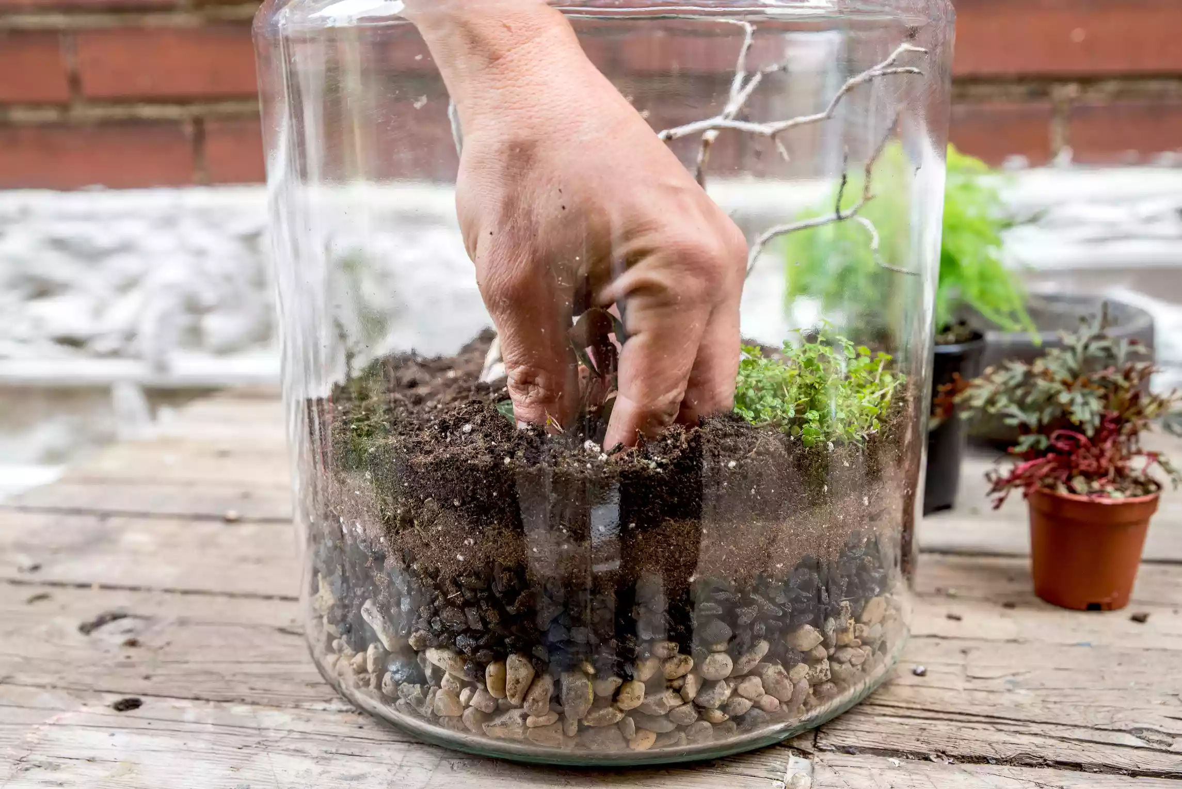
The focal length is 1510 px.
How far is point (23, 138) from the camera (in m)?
1.093
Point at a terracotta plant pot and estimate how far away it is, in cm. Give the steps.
Location: (1087, 548)
Edges: (1034, 593), (1157, 494)
Size in pixels = sqrt((1157 - 1034)^2 + (593 - 494)^2) = 158 px
Physical size ≈ 7.6 cm
Distance from the camera = focal length * physical size / size in pixels = 1510 * 7.6 / 158 = 72.6 cm
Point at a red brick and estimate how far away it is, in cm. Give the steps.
Location: (165, 63)
Edges: (78, 63), (253, 60)
Size in pixels = sqrt((253 - 78)^2 + (63 - 60)^2) = 175 px
Physical size ≈ 12.3 cm
Distance from the camera = focal length * physical size / size in pixels = 1510 * 12.3 / 175 = 106.1 cm
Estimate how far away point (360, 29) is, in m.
0.611
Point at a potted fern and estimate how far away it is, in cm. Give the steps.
Location: (956, 291)
Edges: (889, 149), (953, 503)
Size in pixels = sqrt((953 - 889)^2 + (503 - 149)^2) = 360 px
Physical size ≈ 20.3 cm
Distance from the camera = focal length * physical size / size in pixels = 1510 * 20.3 / 360 = 85.1 cm
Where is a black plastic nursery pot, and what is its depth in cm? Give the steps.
Location: (949, 427)
Edges: (935, 512), (961, 344)
Size in pixels = sqrt((961 - 935)^2 + (512 - 344)^2) = 170 px
Physical size ≈ 9.5 cm
Distance from the camera = focal length * physical size / size in pixels = 1510 * 9.5 / 170 = 84.4 cm
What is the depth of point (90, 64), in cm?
106.6
